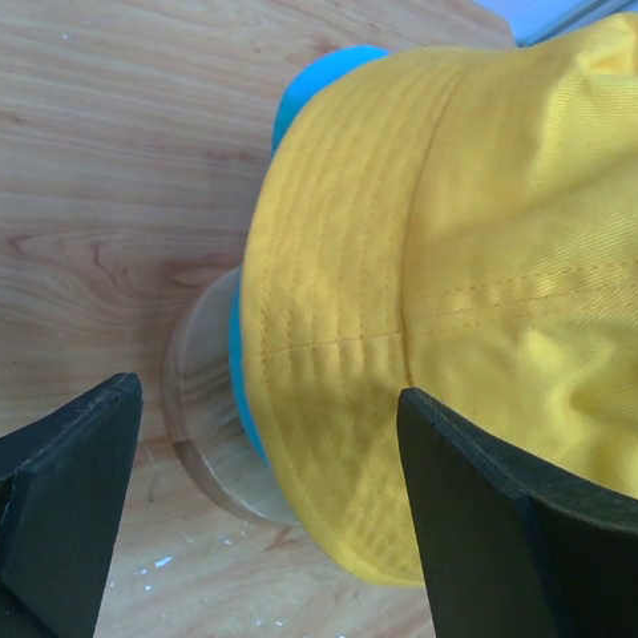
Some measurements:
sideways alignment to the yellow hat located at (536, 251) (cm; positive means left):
-6.6
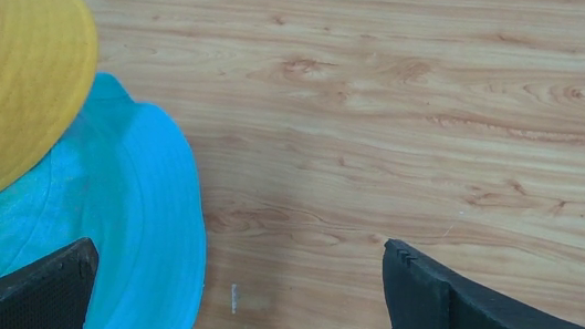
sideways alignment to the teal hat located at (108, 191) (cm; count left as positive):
7.9
